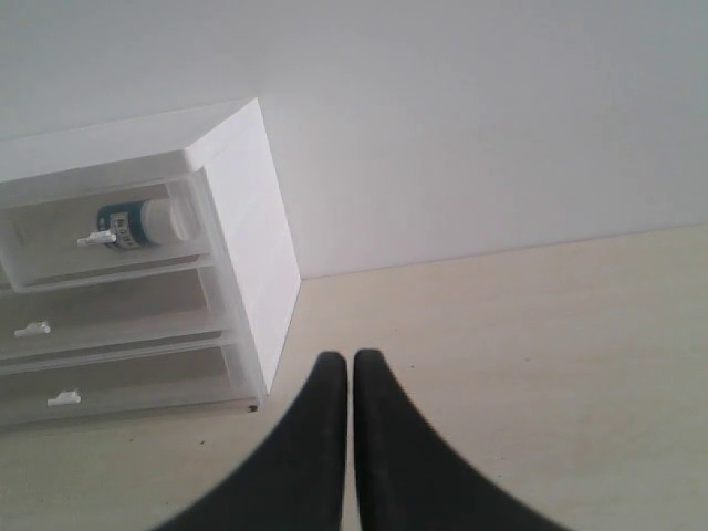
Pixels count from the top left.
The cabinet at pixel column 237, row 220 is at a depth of 47.3 cm.
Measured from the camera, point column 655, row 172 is 62.5 cm away.
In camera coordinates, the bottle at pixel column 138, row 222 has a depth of 42.3 cm.
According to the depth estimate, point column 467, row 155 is 62.3 cm from the camera.
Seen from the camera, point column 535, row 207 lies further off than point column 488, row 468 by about 26.9 cm.
